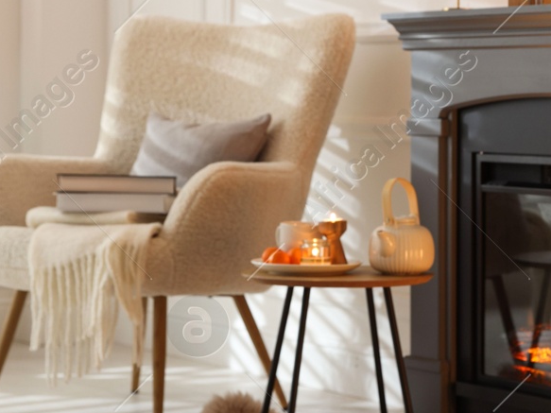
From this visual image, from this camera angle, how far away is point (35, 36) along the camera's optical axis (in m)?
5.29

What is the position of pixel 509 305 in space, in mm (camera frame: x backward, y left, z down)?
(-3425, -565, 240)

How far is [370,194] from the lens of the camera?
415 centimetres

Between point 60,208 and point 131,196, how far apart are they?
219 mm

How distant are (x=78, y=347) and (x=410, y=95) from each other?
1.12 metres

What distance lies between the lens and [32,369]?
186 inches

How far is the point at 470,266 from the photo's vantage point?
3516 millimetres

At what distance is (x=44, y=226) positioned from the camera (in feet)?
12.4

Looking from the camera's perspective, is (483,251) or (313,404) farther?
(313,404)

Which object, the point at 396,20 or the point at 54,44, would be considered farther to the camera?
the point at 54,44

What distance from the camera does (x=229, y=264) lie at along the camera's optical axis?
3651 millimetres

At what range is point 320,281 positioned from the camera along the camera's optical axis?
10.4ft

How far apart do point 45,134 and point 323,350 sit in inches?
58.6

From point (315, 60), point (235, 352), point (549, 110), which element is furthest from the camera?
point (235, 352)

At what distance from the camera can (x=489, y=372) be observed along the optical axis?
349 centimetres

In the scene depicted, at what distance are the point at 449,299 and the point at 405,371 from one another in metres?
0.28

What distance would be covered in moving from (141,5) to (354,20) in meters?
1.25

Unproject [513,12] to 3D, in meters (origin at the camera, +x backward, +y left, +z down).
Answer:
(-3.23, -0.55, -0.44)

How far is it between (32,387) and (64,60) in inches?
55.4

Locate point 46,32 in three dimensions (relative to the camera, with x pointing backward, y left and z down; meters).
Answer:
(-5.28, 0.83, -0.64)

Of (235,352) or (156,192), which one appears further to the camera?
(235,352)

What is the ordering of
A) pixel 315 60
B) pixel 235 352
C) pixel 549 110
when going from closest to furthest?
1. pixel 549 110
2. pixel 315 60
3. pixel 235 352

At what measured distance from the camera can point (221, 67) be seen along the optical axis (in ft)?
13.9
